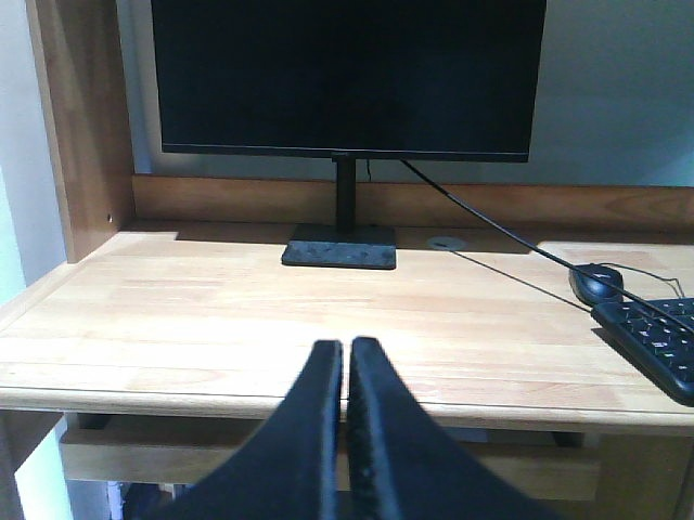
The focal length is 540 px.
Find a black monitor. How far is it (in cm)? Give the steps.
Location: (347, 77)
Edge pixels: (162, 134), (530, 134)
Size in pixels = 530 - 162 = 368 px
True size: about 52.8 cm
Depth = focal length * true size / size in pixels = 540 * 52.8 / 368 = 77.5 cm
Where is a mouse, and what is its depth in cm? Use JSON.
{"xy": [594, 285], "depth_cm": 68.8}
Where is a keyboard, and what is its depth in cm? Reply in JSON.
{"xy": [657, 341], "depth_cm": 54.8}
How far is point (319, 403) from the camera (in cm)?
8.8
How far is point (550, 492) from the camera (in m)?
0.53
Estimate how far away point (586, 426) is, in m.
0.49
